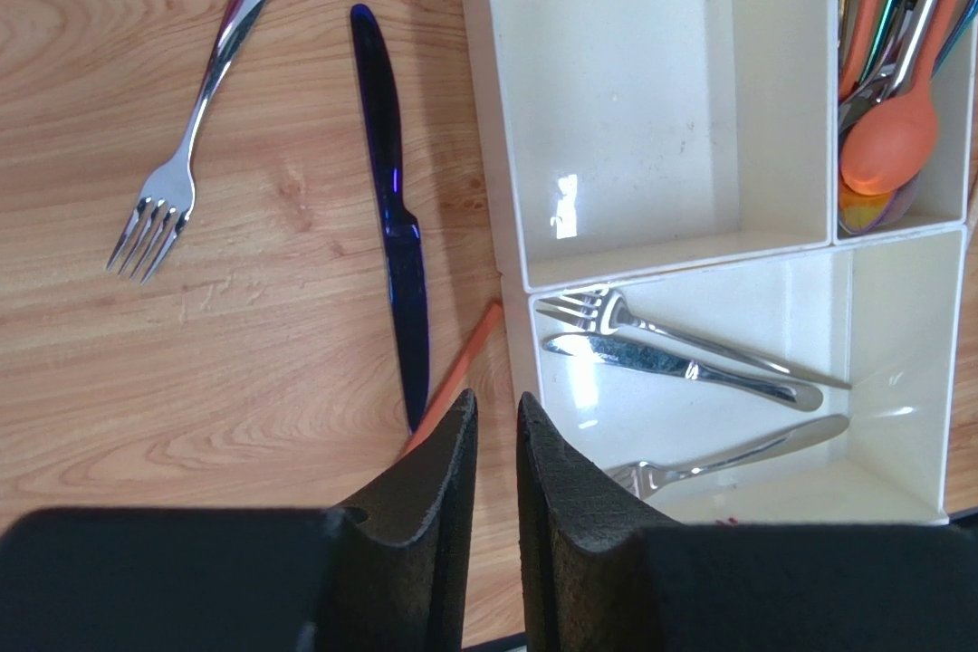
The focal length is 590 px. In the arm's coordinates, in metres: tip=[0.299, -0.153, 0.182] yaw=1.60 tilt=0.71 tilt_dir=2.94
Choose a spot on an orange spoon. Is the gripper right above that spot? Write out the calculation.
Orange spoon: pixel (886, 142)
Going straight down, the gripper lands at: (435, 307)
Error right in the picture ≈ 0.198 m
Error up in the picture ≈ 0.085 m
Picture right, in the arm's axes = (cos(yaw), sin(yaw)) = (cos(1.60), sin(1.60)) = (-0.029, 1.000)
Picture up, in the arm's axes = (-sin(yaw), cos(yaw)) = (-1.000, -0.029)
Move = error right · picture right + error up · picture up = 0.198 · (-0.029, 1.000) + 0.085 · (-1.000, -0.029) = (-0.091, 0.196) m
New position = tip + move = (0.299, -0.153) + (-0.091, 0.196) = (0.208, 0.043) m
Distance to move = √((-0.091)² + 0.196²) = 0.216 m
Lined up (within 0.02 m)? 0.216 ≥ 0.02, so no
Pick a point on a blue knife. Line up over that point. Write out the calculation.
Blue knife: pixel (396, 231)
Going straight down, the gripper lands at: (435, 307)
Error right in the picture ≈ -0.020 m
Error up in the picture ≈ 0.042 m
Picture right, in the arm's axes = (cos(yaw), sin(yaw)) = (cos(1.60), sin(1.60)) = (-0.029, 1.000)
Picture up, in the arm's axes = (-sin(yaw), cos(yaw)) = (-1.000, -0.029)
Move = error right · picture right + error up · picture up = -0.020 · (-0.029, 1.000) + 0.042 · (-1.000, -0.029) = (-0.041, -0.021) m
New position = tip + move = (0.299, -0.153) + (-0.041, -0.021) = (0.258, -0.174) m
Distance to move = √((-0.041)² + (-0.021)²) = 0.046 m
Lined up before the move (within 0.02 m)? 0.046 ≥ 0.02, so no
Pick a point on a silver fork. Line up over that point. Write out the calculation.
Silver fork: pixel (178, 163)
Going straight down, the gripper lands at: (435, 307)
Error right in the picture ≈ -0.121 m
Error up in the picture ≈ 0.073 m
Picture right, in the arm's axes = (cos(yaw), sin(yaw)) = (cos(1.60), sin(1.60)) = (-0.029, 1.000)
Picture up, in the arm's axes = (-sin(yaw), cos(yaw)) = (-1.000, -0.029)
Move = error right · picture right + error up · picture up = -0.121 · (-0.029, 1.000) + 0.073 · (-1.000, -0.029) = (-0.069, -0.123) m
New position = tip + move = (0.299, -0.153) + (-0.069, -0.123) = (0.230, -0.276) m
Distance to move = √((-0.069)² + (-0.123)²) = 0.141 m
Lined up before the move (within 0.02 m)? 0.141 ≥ 0.02, so no
